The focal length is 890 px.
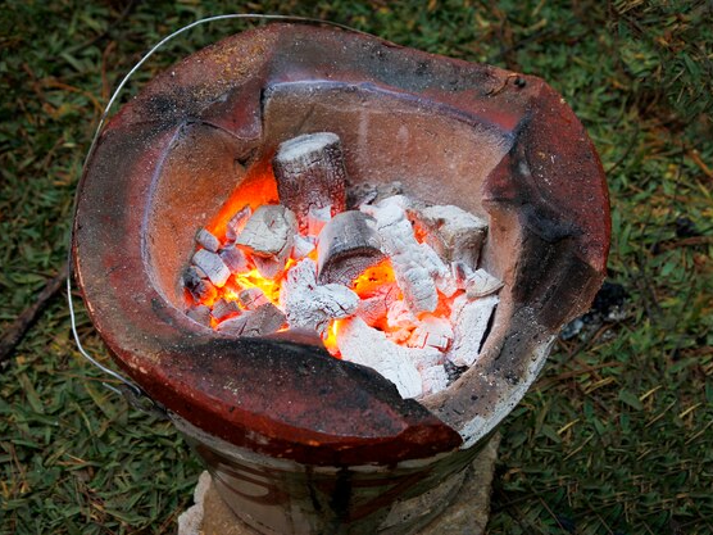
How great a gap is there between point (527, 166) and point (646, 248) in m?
1.46

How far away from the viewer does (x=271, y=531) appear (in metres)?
2.40

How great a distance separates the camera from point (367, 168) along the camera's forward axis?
8.11 ft

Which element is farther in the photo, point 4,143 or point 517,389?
point 4,143

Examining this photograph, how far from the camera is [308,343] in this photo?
1.77 m

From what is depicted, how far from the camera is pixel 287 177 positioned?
7.60ft

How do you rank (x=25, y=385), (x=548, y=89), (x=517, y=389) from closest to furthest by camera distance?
(x=517, y=389) < (x=548, y=89) < (x=25, y=385)

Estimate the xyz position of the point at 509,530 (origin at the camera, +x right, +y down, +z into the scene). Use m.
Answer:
(0.47, 0.80, 2.72)

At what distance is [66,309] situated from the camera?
126 inches

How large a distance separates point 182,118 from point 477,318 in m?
0.88

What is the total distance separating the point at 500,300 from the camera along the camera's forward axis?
2154mm

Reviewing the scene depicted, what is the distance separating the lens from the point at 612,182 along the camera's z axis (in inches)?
142

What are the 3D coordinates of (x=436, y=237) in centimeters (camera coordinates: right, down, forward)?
(21, -8, 232)

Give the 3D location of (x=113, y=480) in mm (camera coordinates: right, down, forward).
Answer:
(-771, 675, 2822)

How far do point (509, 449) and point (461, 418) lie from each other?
3.91 ft

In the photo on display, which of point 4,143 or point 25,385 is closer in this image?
point 25,385

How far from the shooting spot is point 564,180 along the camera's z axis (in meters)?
2.14

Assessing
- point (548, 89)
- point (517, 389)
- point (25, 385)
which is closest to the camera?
point (517, 389)

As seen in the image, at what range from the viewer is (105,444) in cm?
289

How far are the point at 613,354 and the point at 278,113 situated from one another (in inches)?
60.9

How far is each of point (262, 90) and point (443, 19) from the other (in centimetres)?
197

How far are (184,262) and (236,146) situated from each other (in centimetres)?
32
